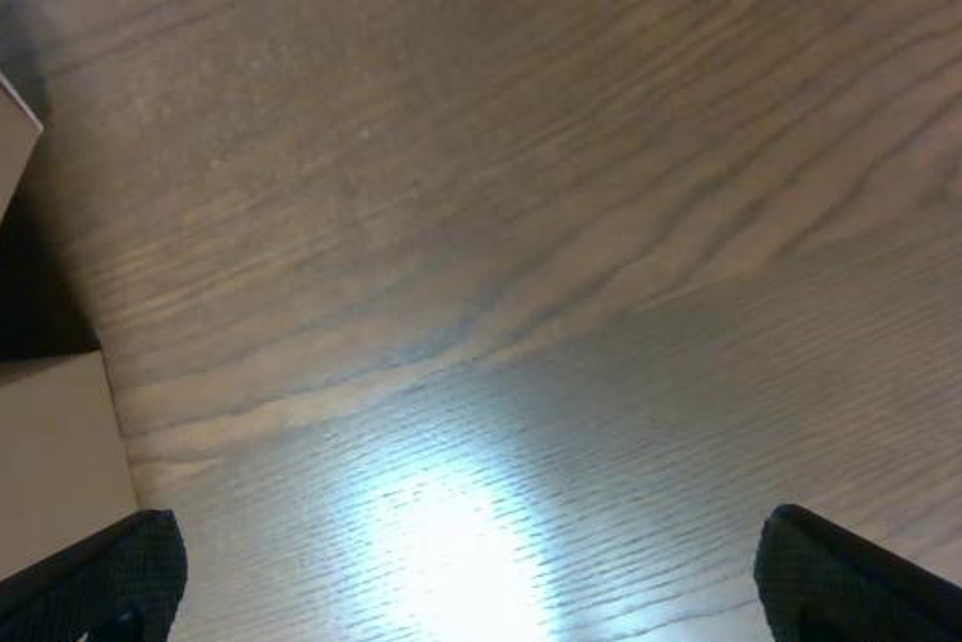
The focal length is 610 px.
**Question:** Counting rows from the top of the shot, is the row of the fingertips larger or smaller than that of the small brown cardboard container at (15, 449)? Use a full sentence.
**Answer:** The row number is larger for the fingertips.

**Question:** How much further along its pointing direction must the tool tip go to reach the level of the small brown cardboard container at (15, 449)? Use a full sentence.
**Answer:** The axial distance from the jaws to the small brown cardboard container at (15, 449) is 12.0 centimeters.

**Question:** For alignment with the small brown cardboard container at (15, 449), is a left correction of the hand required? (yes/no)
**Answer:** Yes

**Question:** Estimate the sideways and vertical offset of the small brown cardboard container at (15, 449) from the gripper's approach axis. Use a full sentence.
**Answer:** The sideways and vertical offset from the gripper's axis to the small brown cardboard container at (15, 449) is 17.7 centimeters left and 6.8 centimeters down.

